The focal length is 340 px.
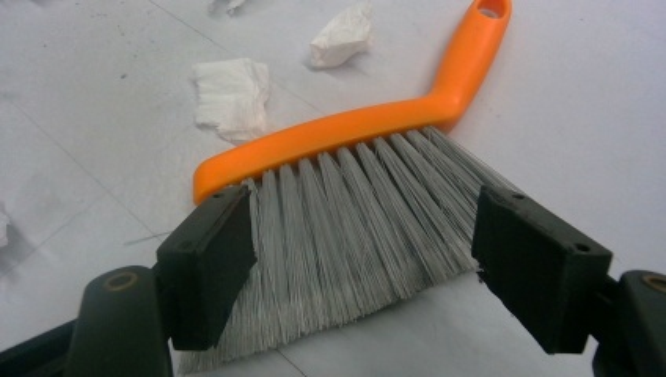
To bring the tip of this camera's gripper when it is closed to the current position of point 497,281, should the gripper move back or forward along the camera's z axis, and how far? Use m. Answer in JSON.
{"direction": "back", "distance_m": 0.027}

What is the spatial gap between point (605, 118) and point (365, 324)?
0.16 meters

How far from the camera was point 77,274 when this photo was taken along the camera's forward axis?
0.420 feet

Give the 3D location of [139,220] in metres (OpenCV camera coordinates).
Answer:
(-0.079, 0.013, 0.139)

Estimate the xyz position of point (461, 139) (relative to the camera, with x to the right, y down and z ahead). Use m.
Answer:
(0.063, -0.024, 0.165)

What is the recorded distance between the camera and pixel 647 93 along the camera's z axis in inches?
7.18

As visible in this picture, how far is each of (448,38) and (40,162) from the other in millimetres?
215

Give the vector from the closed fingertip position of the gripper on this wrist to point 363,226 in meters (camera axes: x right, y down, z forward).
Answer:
(0.002, 0.004, 0.002)

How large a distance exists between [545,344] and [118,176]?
0.16 meters

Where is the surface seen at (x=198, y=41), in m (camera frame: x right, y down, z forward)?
(-0.073, -0.081, 0.186)

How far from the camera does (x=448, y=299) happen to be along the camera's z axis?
0.419 feet

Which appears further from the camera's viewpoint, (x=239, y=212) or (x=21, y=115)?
(x=21, y=115)

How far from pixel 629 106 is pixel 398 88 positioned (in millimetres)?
122

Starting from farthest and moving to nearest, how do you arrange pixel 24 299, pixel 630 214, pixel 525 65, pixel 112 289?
pixel 525 65
pixel 630 214
pixel 24 299
pixel 112 289

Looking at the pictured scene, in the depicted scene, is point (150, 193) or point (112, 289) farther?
point (150, 193)

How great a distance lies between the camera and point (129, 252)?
5.22 inches

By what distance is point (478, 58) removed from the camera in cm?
17.2

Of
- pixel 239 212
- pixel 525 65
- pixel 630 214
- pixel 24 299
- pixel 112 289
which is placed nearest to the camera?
pixel 112 289

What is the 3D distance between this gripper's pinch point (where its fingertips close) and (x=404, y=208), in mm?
18

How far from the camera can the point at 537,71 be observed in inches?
7.38

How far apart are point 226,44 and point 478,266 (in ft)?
0.54

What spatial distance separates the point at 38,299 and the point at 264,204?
90 millimetres

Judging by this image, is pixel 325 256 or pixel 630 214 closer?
pixel 325 256

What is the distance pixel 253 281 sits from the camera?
10.3 cm

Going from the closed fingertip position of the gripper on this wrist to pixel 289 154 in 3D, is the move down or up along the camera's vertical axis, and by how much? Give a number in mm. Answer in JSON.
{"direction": "up", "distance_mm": 21}

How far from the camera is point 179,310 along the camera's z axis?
6.8cm

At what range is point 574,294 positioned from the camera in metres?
0.07
